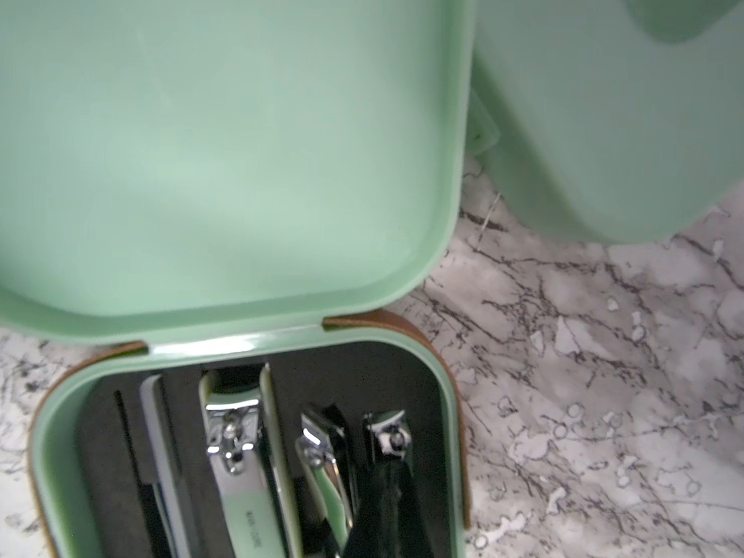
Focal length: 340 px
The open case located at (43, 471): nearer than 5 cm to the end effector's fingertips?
no
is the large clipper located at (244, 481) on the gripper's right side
no
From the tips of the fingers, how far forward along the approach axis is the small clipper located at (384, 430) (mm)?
6 mm
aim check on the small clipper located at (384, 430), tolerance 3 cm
yes
